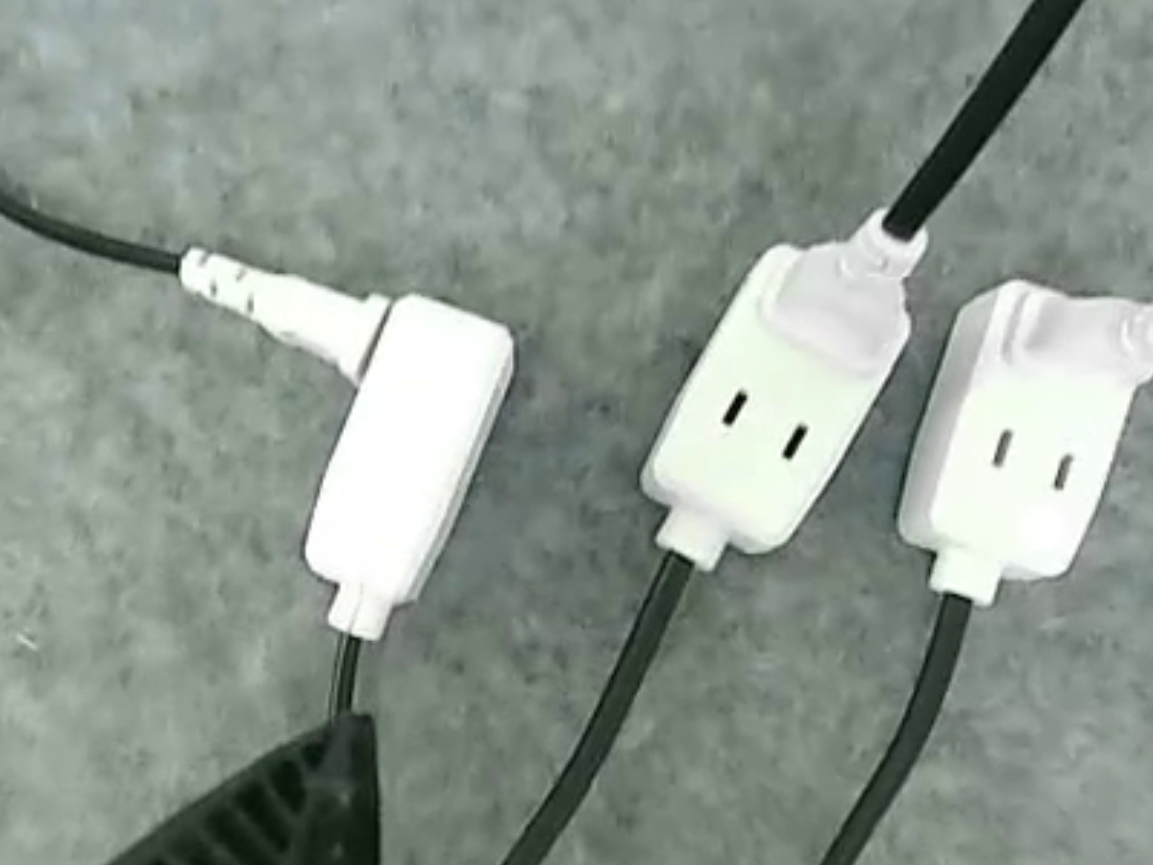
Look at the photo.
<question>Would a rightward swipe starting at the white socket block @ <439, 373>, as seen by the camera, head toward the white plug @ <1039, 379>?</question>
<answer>yes</answer>
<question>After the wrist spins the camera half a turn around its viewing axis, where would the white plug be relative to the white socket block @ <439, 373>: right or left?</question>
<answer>left</answer>
